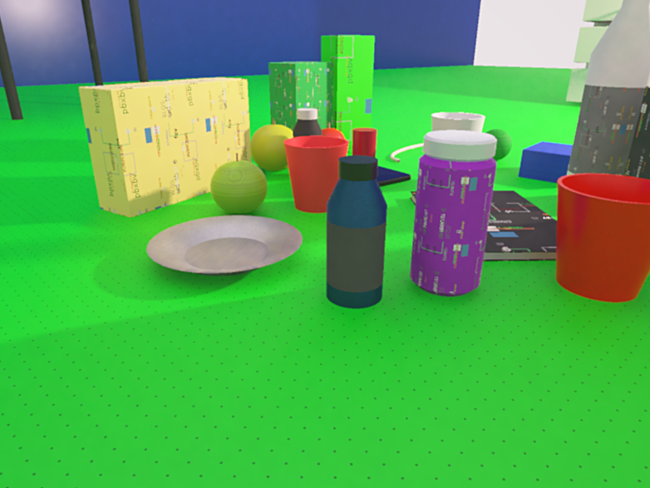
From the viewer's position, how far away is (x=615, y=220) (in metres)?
0.36

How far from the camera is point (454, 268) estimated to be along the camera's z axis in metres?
0.39

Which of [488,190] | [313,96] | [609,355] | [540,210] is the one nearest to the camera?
[609,355]

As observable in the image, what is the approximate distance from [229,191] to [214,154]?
0.14m

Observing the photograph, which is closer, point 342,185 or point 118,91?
point 342,185

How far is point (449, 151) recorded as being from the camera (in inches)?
14.14

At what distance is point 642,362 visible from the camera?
0.32m

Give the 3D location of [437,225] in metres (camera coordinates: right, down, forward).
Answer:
(0.089, -0.014, 0.381)

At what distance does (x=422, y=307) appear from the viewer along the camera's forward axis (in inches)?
15.32

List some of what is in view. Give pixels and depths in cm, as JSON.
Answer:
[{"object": "box", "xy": [350, 81], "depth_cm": 89.3}, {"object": "cup", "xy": [605, 235], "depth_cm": 37.3}, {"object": "bottle", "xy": [356, 234], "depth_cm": 36.2}, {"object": "plate", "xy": [224, 244], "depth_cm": 49.7}]

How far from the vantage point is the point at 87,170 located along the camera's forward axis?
0.81 meters

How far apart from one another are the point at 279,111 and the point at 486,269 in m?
0.54

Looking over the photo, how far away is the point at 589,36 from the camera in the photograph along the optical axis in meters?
1.59

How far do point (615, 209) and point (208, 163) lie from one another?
0.50m

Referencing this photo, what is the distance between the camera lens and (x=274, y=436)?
0.26 metres

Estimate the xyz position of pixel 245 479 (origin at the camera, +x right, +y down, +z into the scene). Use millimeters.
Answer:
(-38, 114, 234)

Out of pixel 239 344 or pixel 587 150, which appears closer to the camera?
pixel 239 344

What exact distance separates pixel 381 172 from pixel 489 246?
317mm
